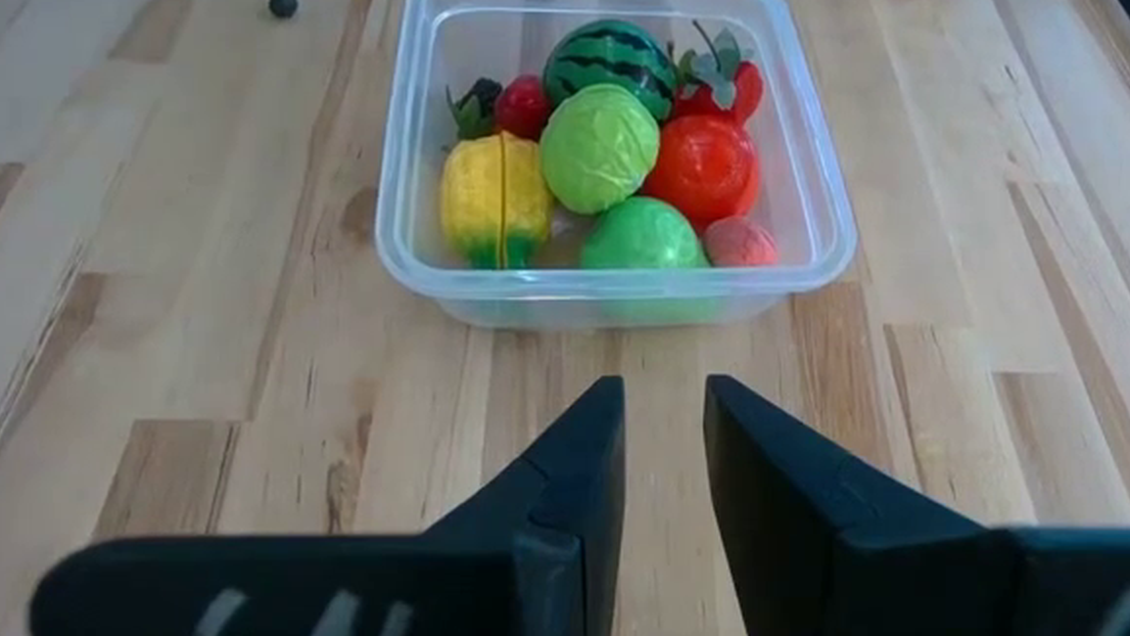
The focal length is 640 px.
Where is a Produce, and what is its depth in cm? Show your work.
Pixel: (598, 141)
Edges: (547, 181), (648, 113)
Size in the image = sqrt((648 - 547)**2 + (181 - 113)**2) = 122 px
True size ~ 4.8 cm
Depth = focal length * true size / size in the image = 640 * 4.8 / 122 = 25.2 cm
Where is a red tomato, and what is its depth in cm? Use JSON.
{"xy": [704, 177], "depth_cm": 27.1}
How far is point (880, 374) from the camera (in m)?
0.285
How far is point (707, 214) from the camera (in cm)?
27.6
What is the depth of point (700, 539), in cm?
24.3
